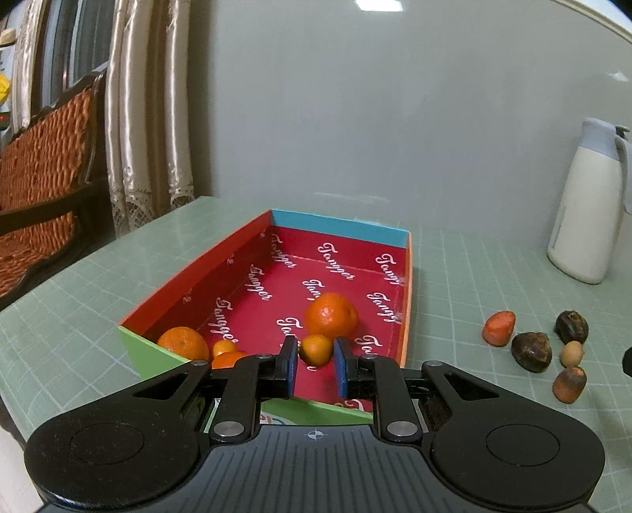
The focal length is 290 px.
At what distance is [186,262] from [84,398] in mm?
223

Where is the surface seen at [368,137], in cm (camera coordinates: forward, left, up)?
(51.1, -10.0, 25.5)

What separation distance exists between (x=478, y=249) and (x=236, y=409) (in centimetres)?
46.5

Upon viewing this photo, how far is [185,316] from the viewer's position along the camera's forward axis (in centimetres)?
22.4

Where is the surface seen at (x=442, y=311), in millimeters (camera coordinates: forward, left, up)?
(286, -132, -41)

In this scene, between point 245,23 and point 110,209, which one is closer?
point 245,23

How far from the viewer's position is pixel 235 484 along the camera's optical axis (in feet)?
0.139

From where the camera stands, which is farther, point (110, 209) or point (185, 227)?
point (110, 209)

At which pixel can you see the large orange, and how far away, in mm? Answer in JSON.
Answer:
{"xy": [331, 316], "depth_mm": 218}

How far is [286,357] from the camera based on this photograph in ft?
0.350

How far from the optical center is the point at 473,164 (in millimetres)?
461

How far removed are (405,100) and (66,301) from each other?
608mm

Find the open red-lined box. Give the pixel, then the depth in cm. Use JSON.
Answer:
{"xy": [205, 272], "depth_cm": 24.8}

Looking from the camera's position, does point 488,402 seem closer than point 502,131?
Yes

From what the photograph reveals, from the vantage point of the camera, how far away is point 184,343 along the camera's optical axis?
0.589ft

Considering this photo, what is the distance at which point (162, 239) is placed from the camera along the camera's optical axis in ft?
1.345

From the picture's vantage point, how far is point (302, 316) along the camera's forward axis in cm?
26.8

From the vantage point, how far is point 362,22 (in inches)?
15.93

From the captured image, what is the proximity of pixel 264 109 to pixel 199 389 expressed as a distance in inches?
24.13
